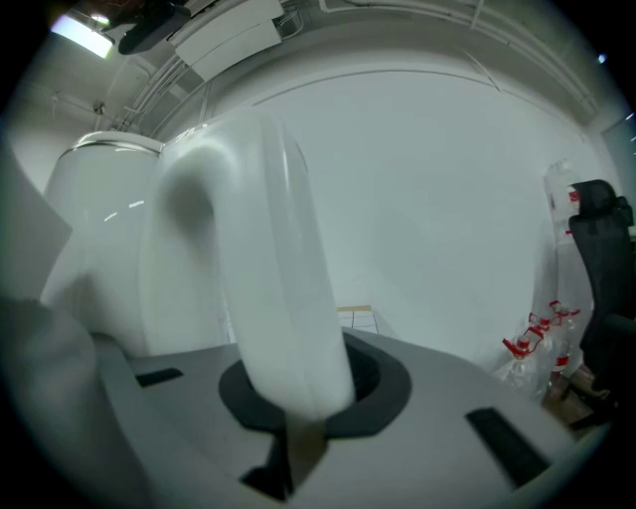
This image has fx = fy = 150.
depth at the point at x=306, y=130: 66.4 cm.
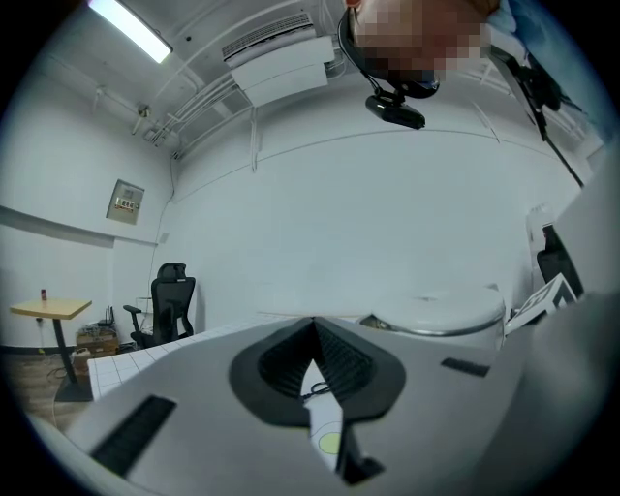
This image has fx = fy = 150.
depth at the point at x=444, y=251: 73.7 cm.
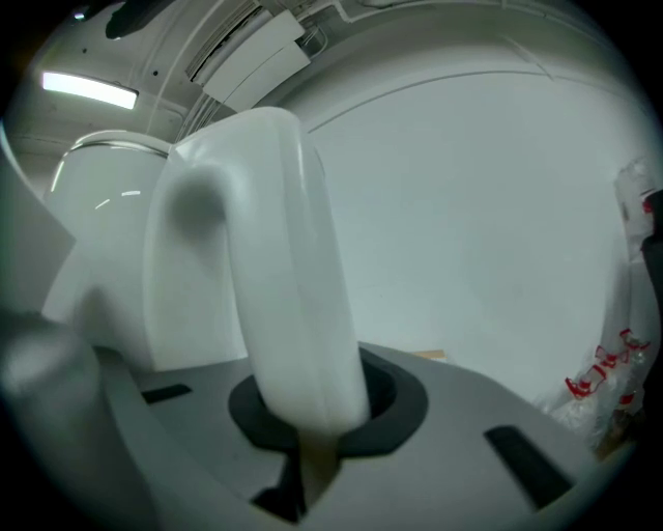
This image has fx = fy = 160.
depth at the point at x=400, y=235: 62.0 cm.
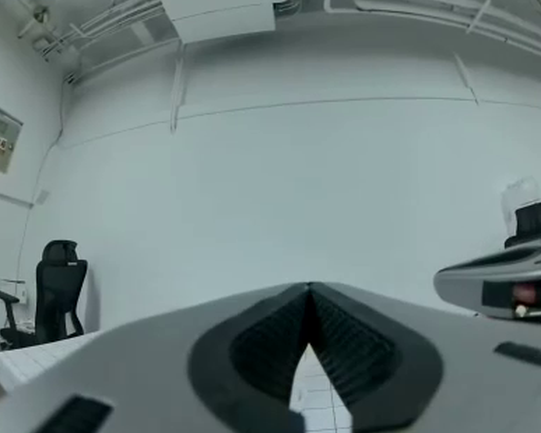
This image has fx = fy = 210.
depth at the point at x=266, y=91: 145.3 cm.
